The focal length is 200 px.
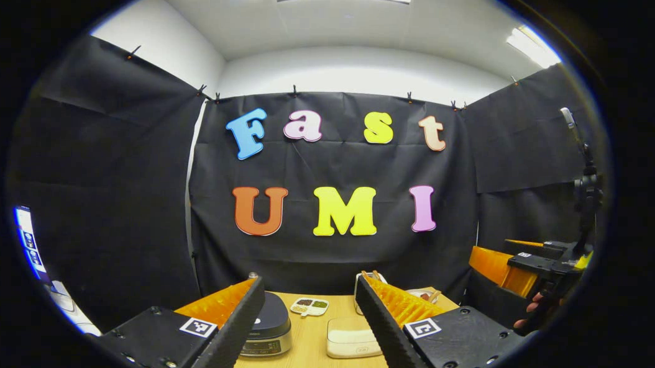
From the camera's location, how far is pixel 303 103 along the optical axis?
1120mm

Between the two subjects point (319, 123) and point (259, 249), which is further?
point (319, 123)

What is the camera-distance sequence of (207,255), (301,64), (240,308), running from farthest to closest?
1. (301,64)
2. (207,255)
3. (240,308)

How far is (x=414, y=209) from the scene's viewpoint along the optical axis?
0.959 m

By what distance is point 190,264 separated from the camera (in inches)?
34.05

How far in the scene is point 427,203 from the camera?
949mm

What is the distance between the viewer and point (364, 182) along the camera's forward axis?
1.029 meters

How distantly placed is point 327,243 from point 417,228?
475 millimetres

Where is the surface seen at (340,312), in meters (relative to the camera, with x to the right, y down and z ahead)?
(0.061, 0.589, 0.646)

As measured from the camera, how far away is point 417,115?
1.067 m

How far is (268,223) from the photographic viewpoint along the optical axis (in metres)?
0.990

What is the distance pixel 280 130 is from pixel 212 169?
48.0cm

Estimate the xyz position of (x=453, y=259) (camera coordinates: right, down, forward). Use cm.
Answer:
(71.7, 46.3, 87.3)

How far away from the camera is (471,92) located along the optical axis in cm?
119.5

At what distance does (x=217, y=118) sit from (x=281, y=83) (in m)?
0.631

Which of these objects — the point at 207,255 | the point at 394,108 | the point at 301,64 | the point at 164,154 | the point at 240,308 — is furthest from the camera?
the point at 301,64

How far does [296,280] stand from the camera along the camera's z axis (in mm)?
905

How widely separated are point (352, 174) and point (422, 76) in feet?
4.021

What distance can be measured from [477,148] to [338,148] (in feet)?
2.637

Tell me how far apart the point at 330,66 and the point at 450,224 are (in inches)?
62.61

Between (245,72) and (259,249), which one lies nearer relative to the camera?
(259,249)

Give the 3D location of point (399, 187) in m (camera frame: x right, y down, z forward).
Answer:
(0.380, 0.019, 1.003)

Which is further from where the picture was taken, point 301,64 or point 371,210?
point 301,64
